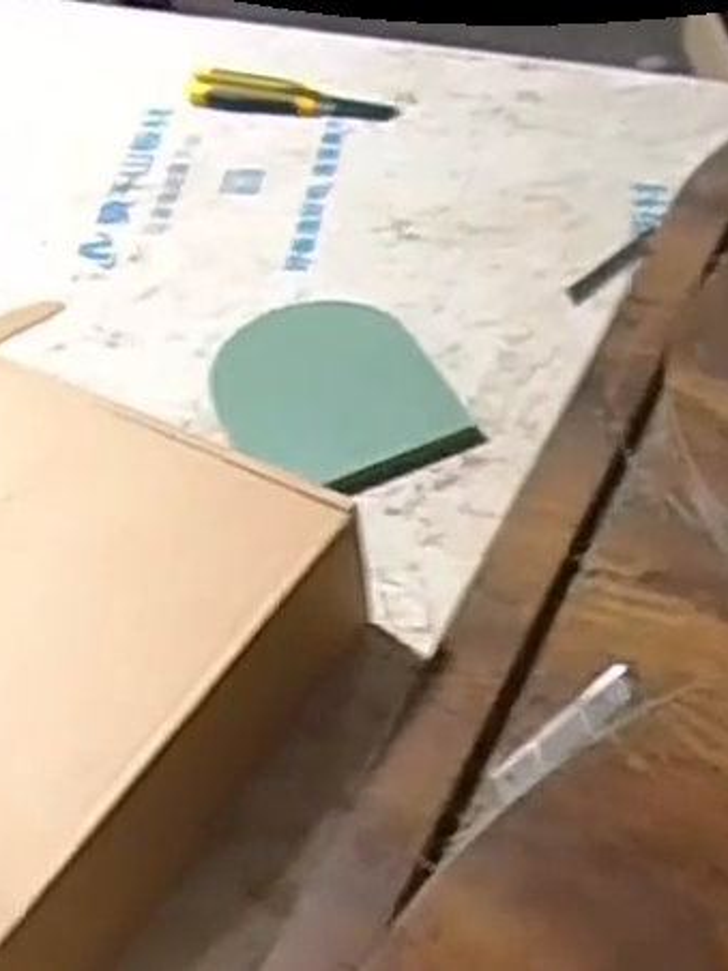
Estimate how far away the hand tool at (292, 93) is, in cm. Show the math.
Edge pixels: (187, 85), (399, 112)
Real size across the line of sight ~ 18.5 cm
Size in pixels = sqrt((399 - 187)**2 + (112 - 85)**2) = 214 px
Focal length ~ 1360 px
Depth = focal length * real size / size in pixels = 1360 * 18.5 / 214 = 117.6 cm
